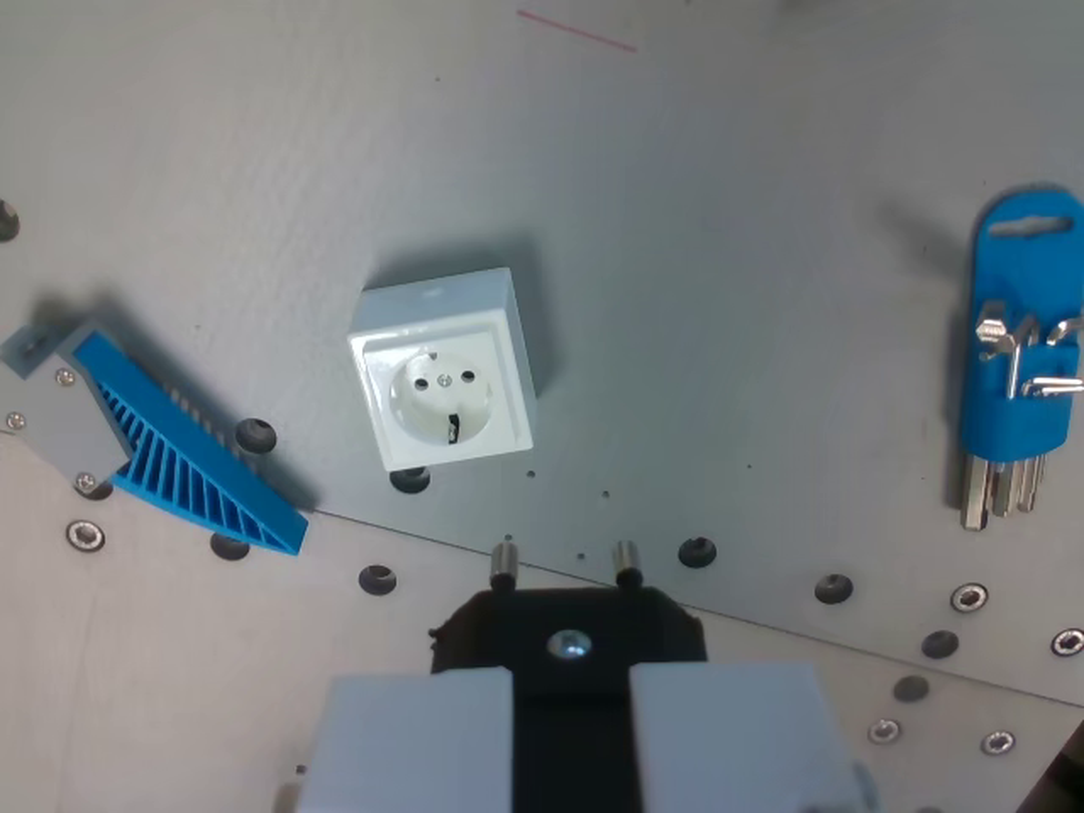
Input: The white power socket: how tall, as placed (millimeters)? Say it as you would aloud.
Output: Fifty-one millimetres
